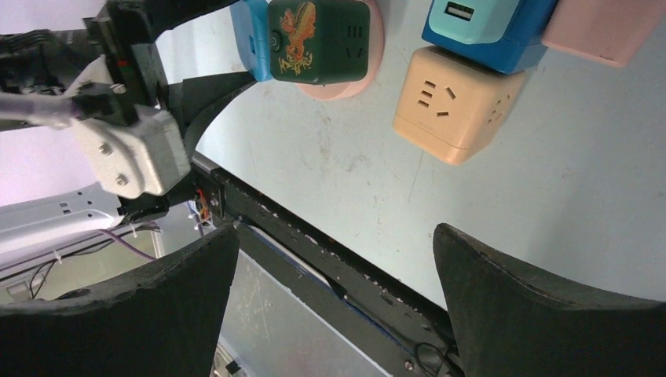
<question>If the photo were mistakenly rotated 180 degrees and then flipped left-to-right, which side of centre would the plug at <470, 21> be on, left or right?</question>
<answer>right</answer>
<question>Which way should a wrist camera swing, right or left, to re-center its view from the beige socket cube at <459, 96> to the round pink socket at <329, 92>?</question>
<answer>left</answer>
<question>For the beige socket cube at <459, 96> to be deleted by the crop, which half of the frame should be trimmed off, left or right?</question>
<answer>right</answer>
<question>Is the list [the green block at <320, 27>, the plug at <470, 21>] already sorted by image x from largest to smallest, with x growing rightward?</question>
<answer>no</answer>
